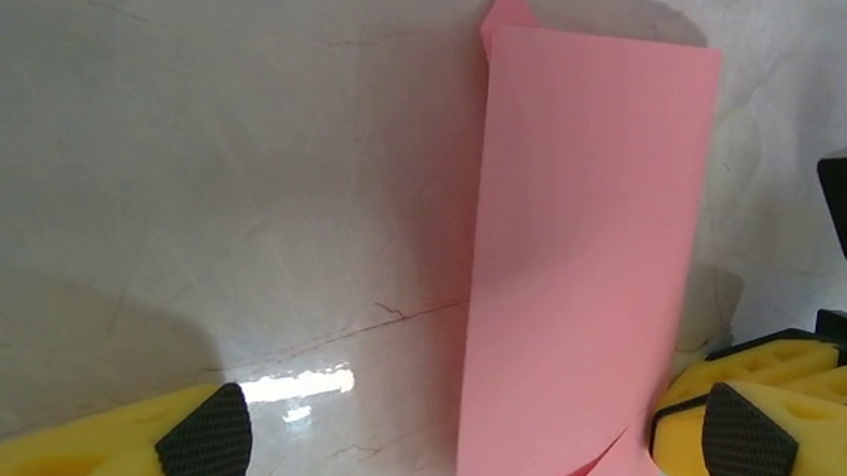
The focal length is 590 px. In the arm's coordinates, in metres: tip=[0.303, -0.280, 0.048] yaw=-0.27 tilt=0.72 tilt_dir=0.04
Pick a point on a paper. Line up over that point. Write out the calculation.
Paper: at (599, 123)
Spot straight below the gripper: (376, 344)
Offset right in the picture ≈ 0.058 m
Offset up in the picture ≈ 0.039 m
Picture right, in the arm's axes = (cos(yaw), sin(yaw)) = (cos(-0.27), sin(-0.27)) = (0.964, -0.267)
Picture up, in the arm's axes = (-sin(yaw), cos(yaw)) = (0.267, 0.964)
Move = offset right × picture right + offset up × picture up = 0.058 × (0.964, -0.267) + 0.039 × (0.267, 0.964) = (0.066, 0.022) m
Goal = tip + move = (0.303, -0.280) + (0.066, 0.022) = (0.369, -0.258) m
Distance to move = √(0.066² + 0.022²) = 0.070 m
Lined up before moving (within 0.02 m)? 0.070 ≥ 0.02, so no
